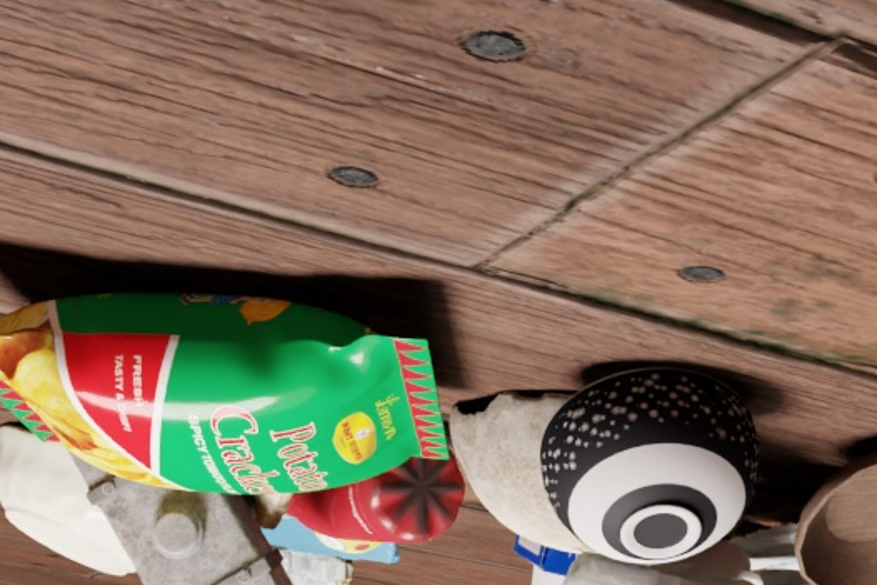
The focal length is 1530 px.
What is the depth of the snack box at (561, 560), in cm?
117.8
